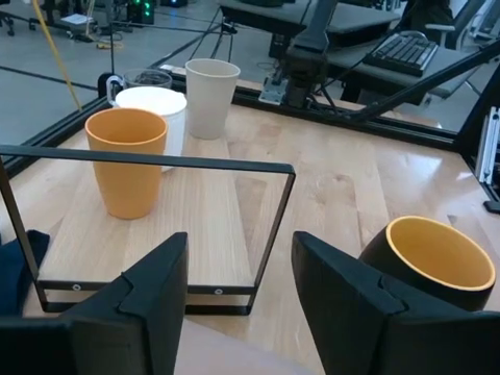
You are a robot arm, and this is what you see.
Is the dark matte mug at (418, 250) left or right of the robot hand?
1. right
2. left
1.
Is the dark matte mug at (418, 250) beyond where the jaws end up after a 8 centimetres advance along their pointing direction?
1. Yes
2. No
1.
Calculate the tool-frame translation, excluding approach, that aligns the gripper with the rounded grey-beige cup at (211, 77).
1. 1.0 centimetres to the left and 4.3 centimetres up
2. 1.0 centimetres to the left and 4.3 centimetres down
1.
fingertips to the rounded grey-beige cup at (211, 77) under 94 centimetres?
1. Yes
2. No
1.
